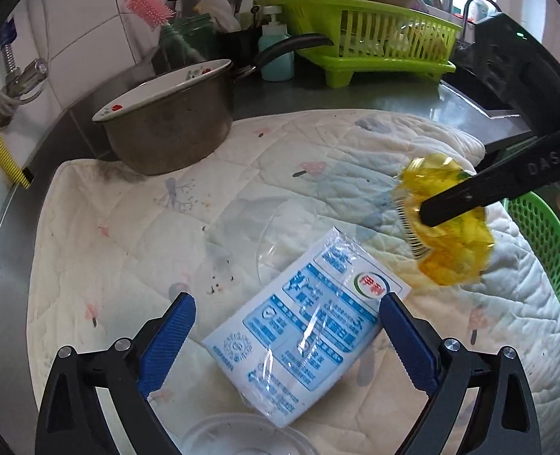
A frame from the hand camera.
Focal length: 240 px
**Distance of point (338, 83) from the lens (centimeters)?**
about 36.1 cm

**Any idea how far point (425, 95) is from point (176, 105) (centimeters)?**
about 45.6 cm

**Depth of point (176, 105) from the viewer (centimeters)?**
about 19.2 cm

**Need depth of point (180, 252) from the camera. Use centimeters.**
about 19.4 cm

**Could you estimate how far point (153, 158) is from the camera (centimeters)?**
about 22.8 cm

